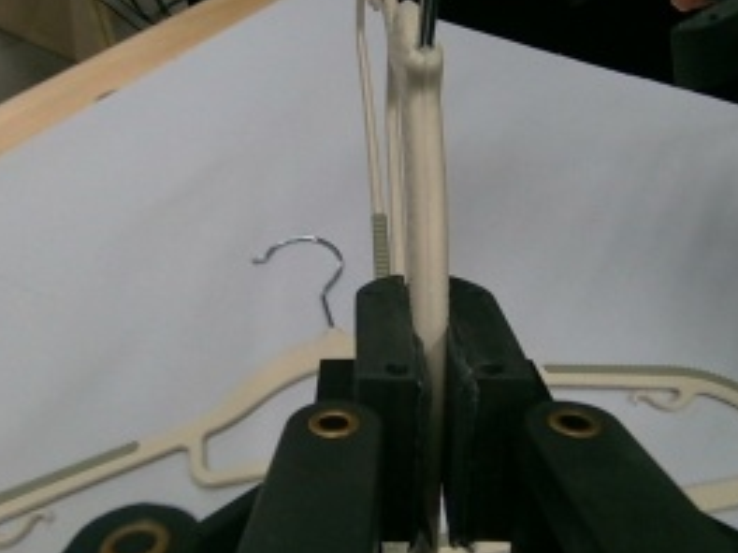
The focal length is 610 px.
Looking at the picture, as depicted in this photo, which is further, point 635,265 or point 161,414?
point 635,265

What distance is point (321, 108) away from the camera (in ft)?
1.569

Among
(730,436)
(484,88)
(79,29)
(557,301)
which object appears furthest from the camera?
(79,29)

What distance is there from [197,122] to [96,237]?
133 millimetres

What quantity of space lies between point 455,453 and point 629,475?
2.4 centimetres

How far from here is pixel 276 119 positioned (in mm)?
467

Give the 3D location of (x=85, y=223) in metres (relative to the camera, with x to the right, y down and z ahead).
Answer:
(-0.181, -0.034, 0.384)

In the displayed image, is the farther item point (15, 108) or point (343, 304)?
point (15, 108)

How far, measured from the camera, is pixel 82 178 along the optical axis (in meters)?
0.414

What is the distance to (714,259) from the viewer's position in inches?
14.55

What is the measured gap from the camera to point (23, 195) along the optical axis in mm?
400

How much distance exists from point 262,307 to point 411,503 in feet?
0.881

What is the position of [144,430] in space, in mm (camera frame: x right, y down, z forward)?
(-107, 74, 285)

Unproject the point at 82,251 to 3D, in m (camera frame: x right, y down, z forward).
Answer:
(-0.175, -0.015, 0.367)

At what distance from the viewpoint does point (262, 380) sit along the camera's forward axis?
305 millimetres

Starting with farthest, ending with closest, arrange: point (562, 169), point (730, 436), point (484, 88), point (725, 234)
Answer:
point (484, 88) > point (562, 169) > point (725, 234) > point (730, 436)

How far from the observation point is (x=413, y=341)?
8.8cm

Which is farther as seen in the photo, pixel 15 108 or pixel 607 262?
pixel 15 108

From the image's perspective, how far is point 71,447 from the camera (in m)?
0.278

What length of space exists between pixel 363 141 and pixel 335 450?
1.310 feet

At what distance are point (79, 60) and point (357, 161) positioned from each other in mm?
1593

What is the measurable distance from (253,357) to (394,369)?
0.245m

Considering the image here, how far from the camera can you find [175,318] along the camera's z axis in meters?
0.332
